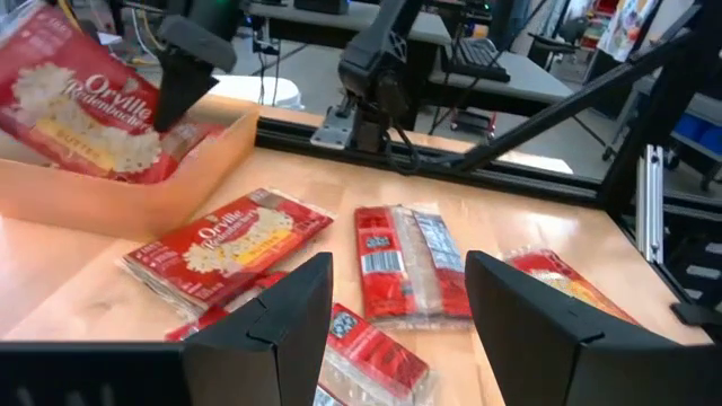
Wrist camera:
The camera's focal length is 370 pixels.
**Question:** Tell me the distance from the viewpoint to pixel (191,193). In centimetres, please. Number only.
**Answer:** 37.7

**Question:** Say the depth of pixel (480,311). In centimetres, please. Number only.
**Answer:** 9.2

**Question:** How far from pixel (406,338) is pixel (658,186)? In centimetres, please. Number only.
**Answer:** 40.2

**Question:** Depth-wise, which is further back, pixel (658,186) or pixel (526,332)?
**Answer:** pixel (658,186)

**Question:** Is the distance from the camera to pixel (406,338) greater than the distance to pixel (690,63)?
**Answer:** No.

